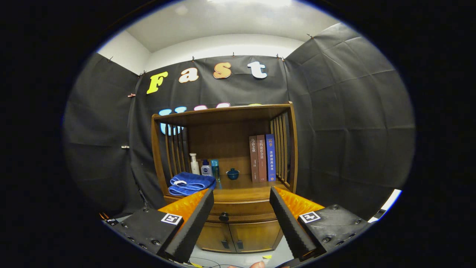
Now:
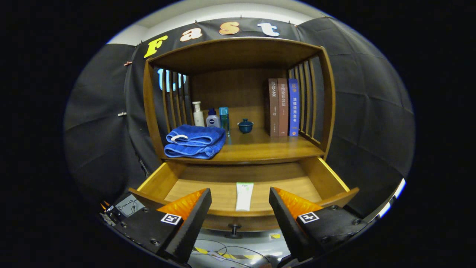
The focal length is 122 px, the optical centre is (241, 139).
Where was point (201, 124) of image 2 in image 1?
[197, 172]
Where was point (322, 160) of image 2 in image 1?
hidden
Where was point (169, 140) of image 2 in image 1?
[172, 183]
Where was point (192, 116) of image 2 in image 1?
[189, 164]
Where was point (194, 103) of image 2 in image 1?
[191, 155]
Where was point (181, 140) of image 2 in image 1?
[182, 184]
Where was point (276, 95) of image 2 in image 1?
[255, 150]
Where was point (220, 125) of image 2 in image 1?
[212, 173]
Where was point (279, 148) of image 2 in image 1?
[256, 193]
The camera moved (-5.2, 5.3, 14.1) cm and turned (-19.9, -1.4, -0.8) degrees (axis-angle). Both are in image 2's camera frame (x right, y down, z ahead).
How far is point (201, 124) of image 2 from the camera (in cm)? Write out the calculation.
In image 1: (197, 172)
Lens distortion: too large to triangulate
Depth: about 52.3 cm
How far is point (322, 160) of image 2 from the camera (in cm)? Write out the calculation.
In image 1: hidden, so can't triangulate
Depth: about 30.0 cm
